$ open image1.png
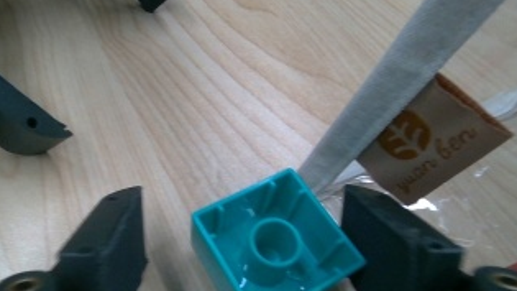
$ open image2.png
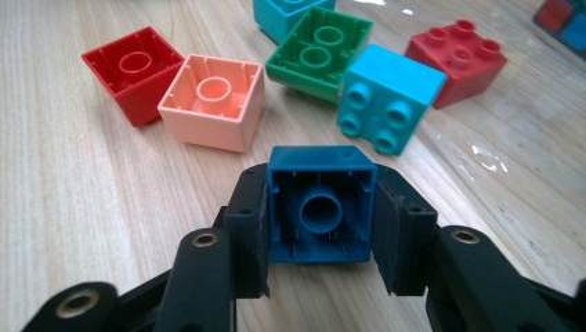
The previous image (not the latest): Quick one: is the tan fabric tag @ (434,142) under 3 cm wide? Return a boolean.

True

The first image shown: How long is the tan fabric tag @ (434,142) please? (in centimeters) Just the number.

2.4

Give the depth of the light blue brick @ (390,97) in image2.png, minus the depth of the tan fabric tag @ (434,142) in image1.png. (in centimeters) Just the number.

3.1

